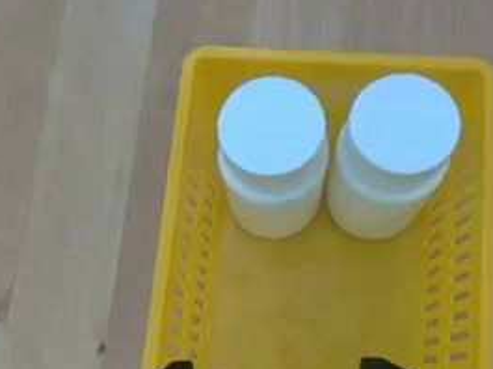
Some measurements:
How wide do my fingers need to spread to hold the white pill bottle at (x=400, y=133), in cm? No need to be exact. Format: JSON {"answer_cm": 4}
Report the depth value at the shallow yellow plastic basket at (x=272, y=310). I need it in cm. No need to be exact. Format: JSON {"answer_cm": 26}
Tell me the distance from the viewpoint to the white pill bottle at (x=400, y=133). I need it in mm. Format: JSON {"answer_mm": 193}
